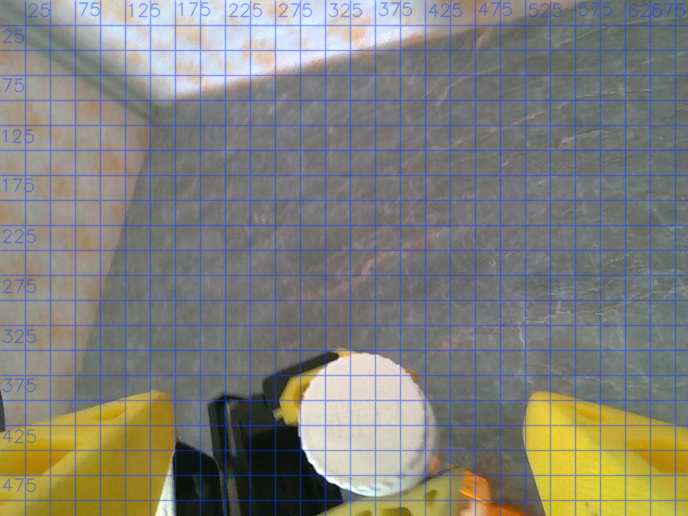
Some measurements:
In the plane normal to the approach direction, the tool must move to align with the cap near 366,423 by 0.5 cm to the right and 3.1 cm down.
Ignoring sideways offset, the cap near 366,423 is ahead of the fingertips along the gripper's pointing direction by 2.5 cm.
